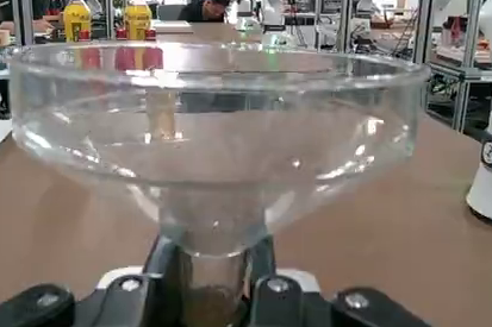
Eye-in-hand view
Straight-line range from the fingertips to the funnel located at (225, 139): 72 millimetres.
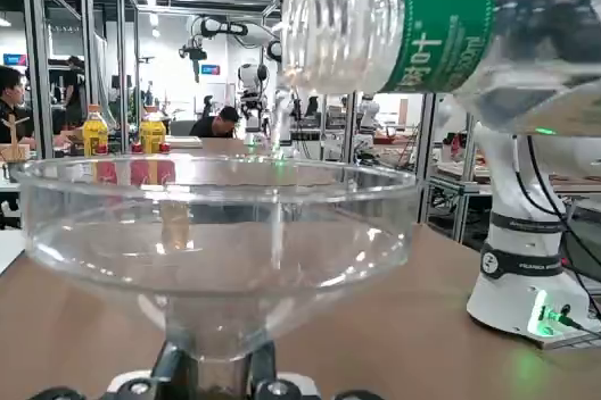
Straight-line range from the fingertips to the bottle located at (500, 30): 196 millimetres.
